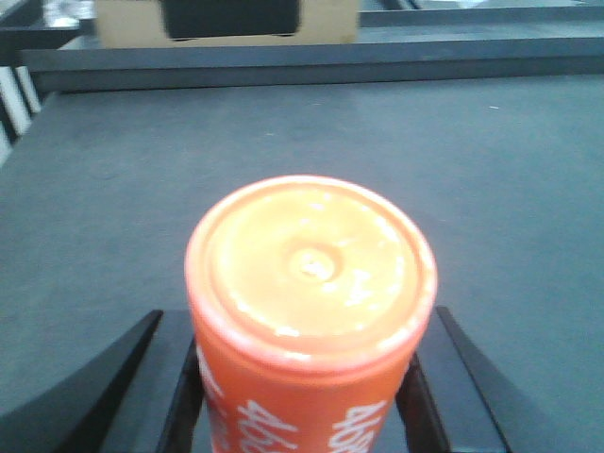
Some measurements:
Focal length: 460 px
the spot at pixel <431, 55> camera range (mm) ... 875
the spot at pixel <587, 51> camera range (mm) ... 913
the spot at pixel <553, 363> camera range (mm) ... 450
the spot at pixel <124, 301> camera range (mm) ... 505
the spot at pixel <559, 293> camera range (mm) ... 516
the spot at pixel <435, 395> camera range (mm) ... 87
